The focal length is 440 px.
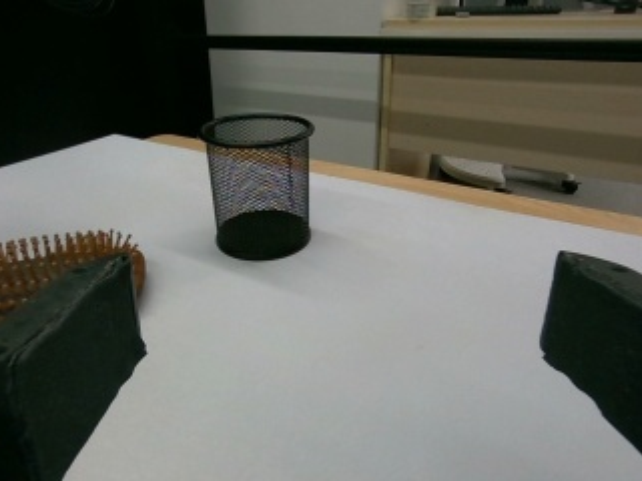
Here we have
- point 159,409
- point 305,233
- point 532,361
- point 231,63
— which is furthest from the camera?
point 231,63

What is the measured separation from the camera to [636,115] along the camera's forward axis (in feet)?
3.835

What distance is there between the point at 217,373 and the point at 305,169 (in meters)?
0.169

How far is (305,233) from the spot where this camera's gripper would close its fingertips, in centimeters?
25.1

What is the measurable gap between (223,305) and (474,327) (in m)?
0.162

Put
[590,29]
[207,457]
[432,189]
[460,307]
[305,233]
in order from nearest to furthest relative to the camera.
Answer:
1. [207,457]
2. [460,307]
3. [305,233]
4. [432,189]
5. [590,29]

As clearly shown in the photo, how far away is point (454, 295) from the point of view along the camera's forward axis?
303mm

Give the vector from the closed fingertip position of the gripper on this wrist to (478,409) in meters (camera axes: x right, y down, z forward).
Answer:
(0.074, 0.077, 0.105)

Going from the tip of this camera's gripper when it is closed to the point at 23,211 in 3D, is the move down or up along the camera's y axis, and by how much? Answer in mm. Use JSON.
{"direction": "up", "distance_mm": 36}

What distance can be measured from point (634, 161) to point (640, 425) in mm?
1419

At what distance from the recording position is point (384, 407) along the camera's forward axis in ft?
0.720

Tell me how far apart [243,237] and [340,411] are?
6.54 inches

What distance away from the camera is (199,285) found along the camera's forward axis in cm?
31.7

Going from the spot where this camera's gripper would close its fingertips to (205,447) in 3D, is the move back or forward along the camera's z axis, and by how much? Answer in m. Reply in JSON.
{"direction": "forward", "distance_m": 0.086}

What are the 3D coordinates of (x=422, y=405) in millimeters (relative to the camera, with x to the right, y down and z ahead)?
(50, 83, 220)

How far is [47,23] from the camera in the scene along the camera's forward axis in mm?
1280

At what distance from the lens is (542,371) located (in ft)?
0.786

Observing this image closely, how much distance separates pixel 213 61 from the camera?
5.665 ft

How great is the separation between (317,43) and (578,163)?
83.1cm

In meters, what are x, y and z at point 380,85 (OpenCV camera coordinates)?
(0.197, -0.522, 1.471)

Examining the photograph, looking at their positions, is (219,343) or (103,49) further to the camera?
(103,49)

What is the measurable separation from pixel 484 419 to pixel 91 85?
5.272 feet

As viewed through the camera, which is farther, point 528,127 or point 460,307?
point 528,127

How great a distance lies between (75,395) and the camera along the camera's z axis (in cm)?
6.9

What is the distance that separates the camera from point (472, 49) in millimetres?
1044

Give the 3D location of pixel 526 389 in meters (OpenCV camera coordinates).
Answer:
(0.106, 0.077, 0.229)

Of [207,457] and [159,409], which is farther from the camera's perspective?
[159,409]
